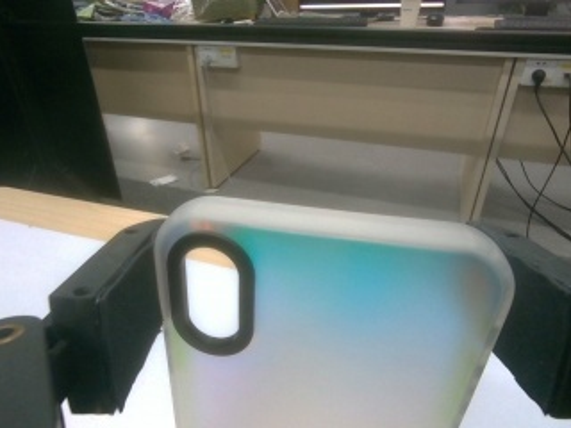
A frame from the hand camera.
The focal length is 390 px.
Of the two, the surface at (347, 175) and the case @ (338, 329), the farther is the surface at (347, 175).
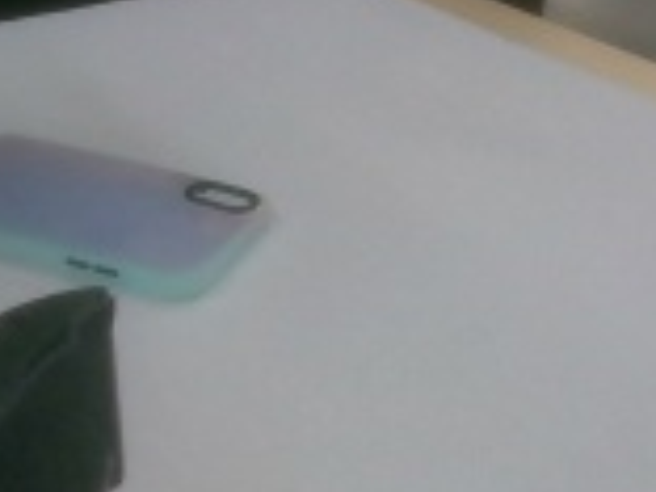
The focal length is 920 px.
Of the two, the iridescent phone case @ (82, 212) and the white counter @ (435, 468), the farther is the iridescent phone case.
